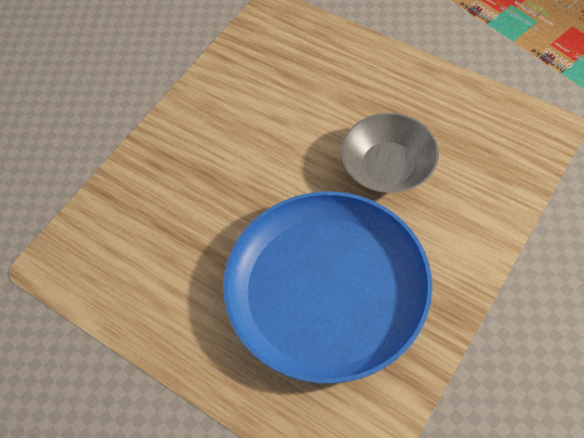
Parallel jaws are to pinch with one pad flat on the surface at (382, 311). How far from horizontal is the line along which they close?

Approximately 90°

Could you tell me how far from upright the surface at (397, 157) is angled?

Approximately 90°

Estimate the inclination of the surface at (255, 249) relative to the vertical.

Approximately 59°

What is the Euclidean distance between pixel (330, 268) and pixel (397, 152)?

Approximately 12.9 cm

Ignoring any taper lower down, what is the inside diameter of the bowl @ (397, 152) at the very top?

Approximately 8.0 cm

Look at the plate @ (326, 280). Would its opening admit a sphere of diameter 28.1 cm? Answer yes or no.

No

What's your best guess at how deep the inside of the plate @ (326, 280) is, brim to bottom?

Approximately 1.6 cm

